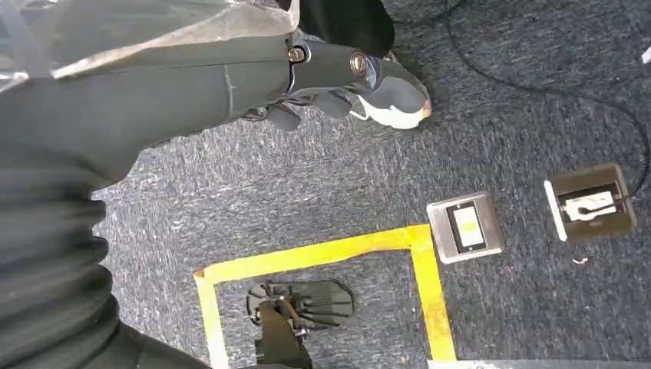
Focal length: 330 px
**How do the spot at (x=413, y=16) and the spot at (x=194, y=224) compare, which is closer to the camera?**
Of the spot at (x=194, y=224) and the spot at (x=413, y=16), the one nearer the lens is the spot at (x=413, y=16).

**How far back from the lens is the spot at (x=577, y=92) in centimetres? A rough figure will do.**
Measured from the camera, the spot at (x=577, y=92) is 56cm away.

**I'd like the distance from the camera to the spot at (x=448, y=290). Use centimetres. A rough figure will do.**
The spot at (x=448, y=290) sits 61cm from the camera.

**What is the Euclidean distance between the spot at (x=448, y=290) and the spot at (x=633, y=167) in centimetres? A rough figure will do.**
The distance separating the spot at (x=448, y=290) and the spot at (x=633, y=167) is roughly 37cm.

**From where this photo was taken, how far away is the spot at (x=345, y=235) in centimetres? A rough figure will do.**
The spot at (x=345, y=235) has a depth from the camera of 66cm.

**How far into the scene is the spot at (x=583, y=337), counting from the camera in centimetres? A rough figure will do.**
From where the picture was taken, the spot at (x=583, y=337) is about 56cm away.

**Estimate how far from the lens the spot at (x=633, y=167) is. Use centimetres. A rough figure will do.**
The depth of the spot at (x=633, y=167) is 54cm.

**Give the 3D distance separating the spot at (x=345, y=235) and the spot at (x=583, y=337). Use centimetres. A rough figure will do.**
The spot at (x=583, y=337) lies at a distance from the spot at (x=345, y=235) of about 45cm.

